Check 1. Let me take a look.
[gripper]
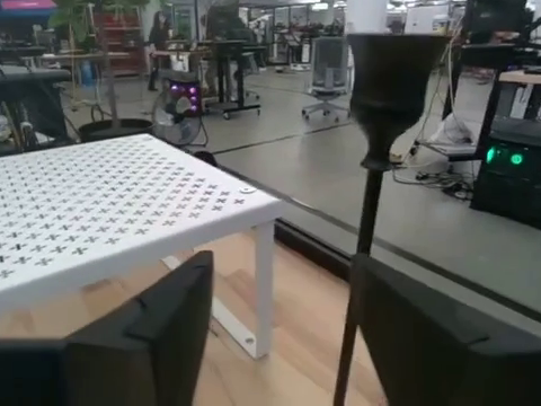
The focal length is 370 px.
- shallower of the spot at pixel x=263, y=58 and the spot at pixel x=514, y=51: spot at pixel x=514, y=51
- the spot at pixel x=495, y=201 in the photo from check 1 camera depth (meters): 2.50
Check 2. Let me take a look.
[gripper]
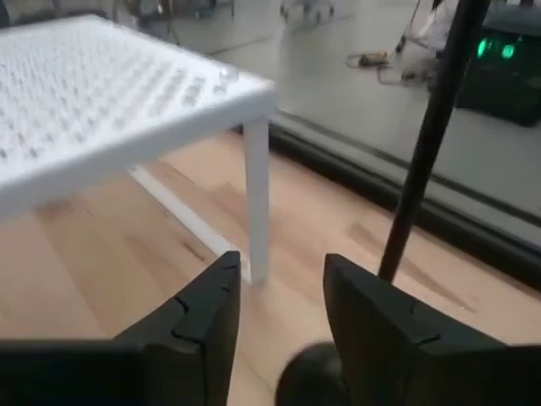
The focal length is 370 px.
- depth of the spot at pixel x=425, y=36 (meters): 3.24
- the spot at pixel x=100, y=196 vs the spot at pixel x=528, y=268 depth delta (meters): 0.08
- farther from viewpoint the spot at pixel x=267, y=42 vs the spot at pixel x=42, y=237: spot at pixel x=267, y=42
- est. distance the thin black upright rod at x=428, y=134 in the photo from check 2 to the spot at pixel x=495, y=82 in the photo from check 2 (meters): 2.71
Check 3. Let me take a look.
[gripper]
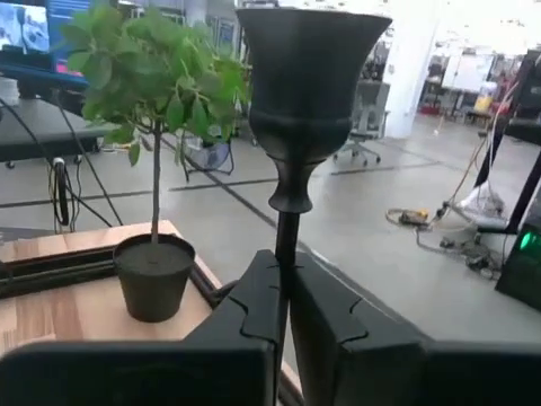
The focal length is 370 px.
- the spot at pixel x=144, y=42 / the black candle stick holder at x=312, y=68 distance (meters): 0.36
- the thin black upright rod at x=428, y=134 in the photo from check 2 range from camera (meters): 0.10
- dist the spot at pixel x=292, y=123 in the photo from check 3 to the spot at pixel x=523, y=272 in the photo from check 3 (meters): 2.82
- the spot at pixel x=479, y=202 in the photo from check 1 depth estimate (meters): 2.59
